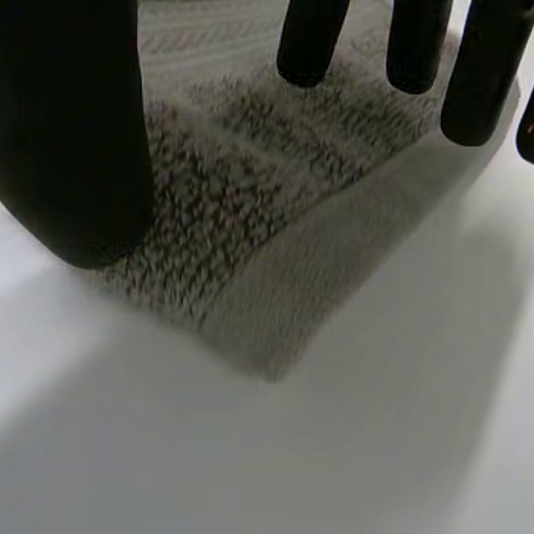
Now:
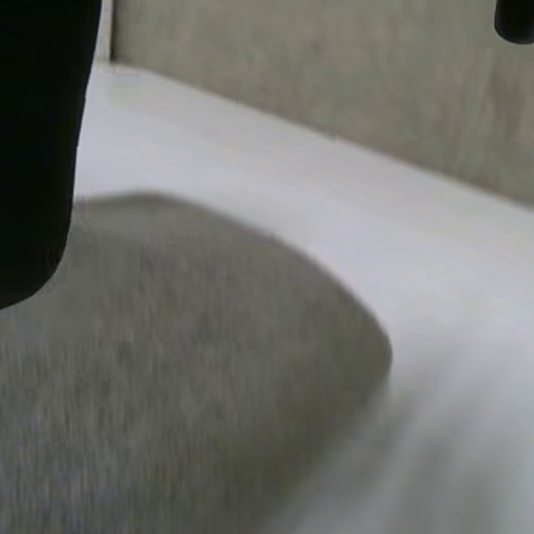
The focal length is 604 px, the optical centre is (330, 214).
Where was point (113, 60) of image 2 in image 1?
out of view
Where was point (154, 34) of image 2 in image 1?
out of view
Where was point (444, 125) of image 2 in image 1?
out of view
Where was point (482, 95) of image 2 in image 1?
out of view
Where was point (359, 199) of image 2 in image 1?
out of view
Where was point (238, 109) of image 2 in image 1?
out of view
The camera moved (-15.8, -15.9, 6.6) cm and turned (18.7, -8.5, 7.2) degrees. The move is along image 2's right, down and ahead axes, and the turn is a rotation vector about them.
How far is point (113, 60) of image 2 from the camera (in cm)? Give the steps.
In image 1: out of view, so can't triangulate
Depth by eye ≈ 92.3 cm
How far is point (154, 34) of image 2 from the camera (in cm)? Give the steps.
In image 1: out of view, so can't triangulate
Depth by eye ≈ 87.7 cm
